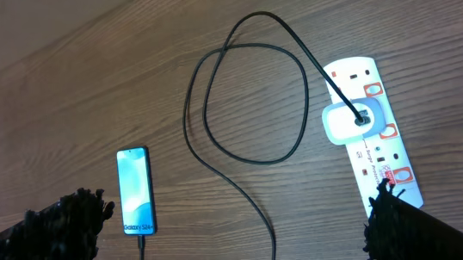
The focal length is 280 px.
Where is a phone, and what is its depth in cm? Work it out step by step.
Position in the image: (132, 157)
Edge pixels: (131, 148), (140, 234)
Apparent size = √((140 - 131)² + (234 - 148)²) = 86 px
Physical size ≈ 15.7 cm
Depth = focal length × physical size / apparent size = 280 × 15.7 / 86 = 51.1 cm
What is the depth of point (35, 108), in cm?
67.8
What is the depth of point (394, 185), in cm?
33.7
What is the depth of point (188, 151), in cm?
49.1
